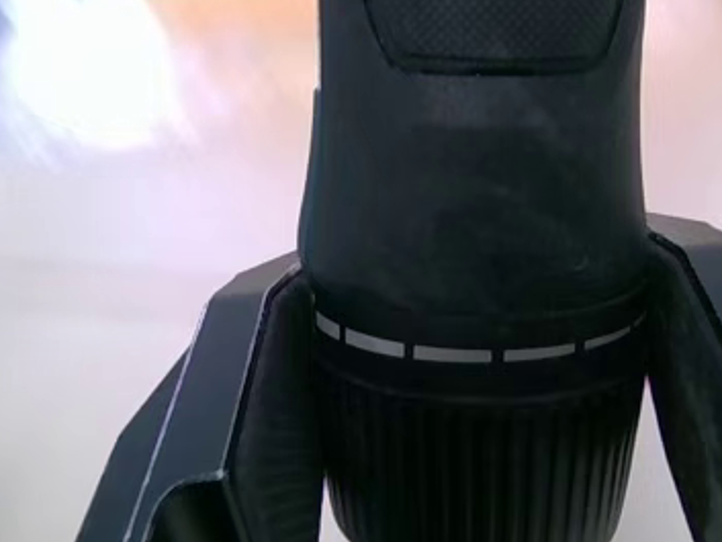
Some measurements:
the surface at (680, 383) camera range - 8 centimeters
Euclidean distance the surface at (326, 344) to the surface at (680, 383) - 4 centimeters
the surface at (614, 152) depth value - 8 centimeters
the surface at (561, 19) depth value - 7 centimeters
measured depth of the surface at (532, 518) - 8 centimeters
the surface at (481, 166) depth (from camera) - 7 centimeters
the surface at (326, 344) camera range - 8 centimeters
